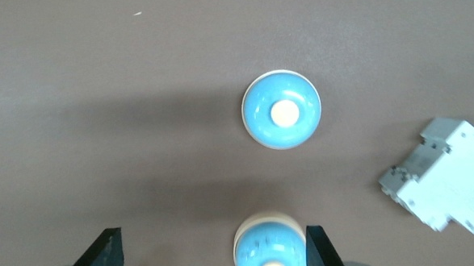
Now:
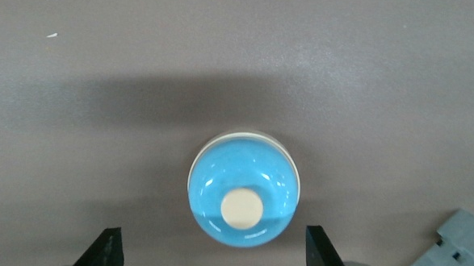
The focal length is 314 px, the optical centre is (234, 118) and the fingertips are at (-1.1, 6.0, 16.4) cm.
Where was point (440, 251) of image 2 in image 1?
[423, 147]
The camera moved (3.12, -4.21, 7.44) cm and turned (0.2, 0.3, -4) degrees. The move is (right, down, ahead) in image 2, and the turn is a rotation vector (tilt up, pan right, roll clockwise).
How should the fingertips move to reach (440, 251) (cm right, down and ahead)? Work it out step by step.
Match in image 1: (423, 147)
Lens distortion: small
Corrected for the turn = (423, 147) rotated by (-0.2, -0.3, 4) degrees = (418, 161)
Shift in y = 161 − 251 = -90 px
Pixels from centre = 161 − 118 = 43 px
Depth = (focal length × move down − pixels from centre × move ahead) / shift = (314 × (-4.21) − 43 × 7.44) / (-90) = (-1321.94 − 319.92) / (-90) = -1641.86 / (-90) = 18.2 cm
Right of the camera ≈ 12.1 cm
Down from the camera ≈ 7.8 cm
Offset = (right, down, depth) − fingertips = (12.1, 7.8, 18.2) − (-1.1, 6.0, 16.4) = (13.2, 1.8, 1.8) cm
Would the fingertips close on that exact spot? no
